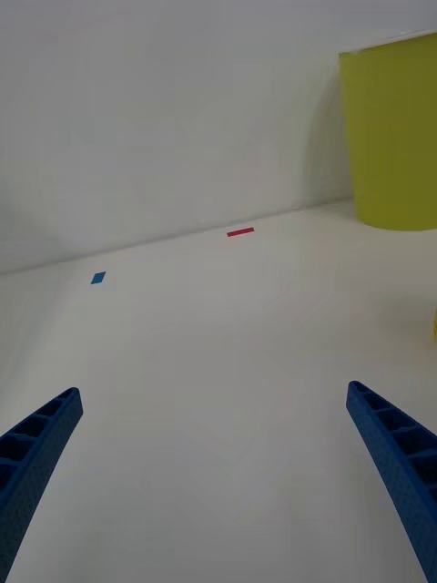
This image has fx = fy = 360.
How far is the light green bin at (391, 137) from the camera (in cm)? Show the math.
True span ≈ 22.5 cm
Edge pixels: (388, 44), (388, 229)
Span in pixels = 229 - 44 = 185 px
Depth = focal length * true span / span in pixels = 360 * 22.5 / 185 = 43.8 cm
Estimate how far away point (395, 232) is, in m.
0.496
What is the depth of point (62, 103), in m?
0.516
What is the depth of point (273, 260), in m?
0.504
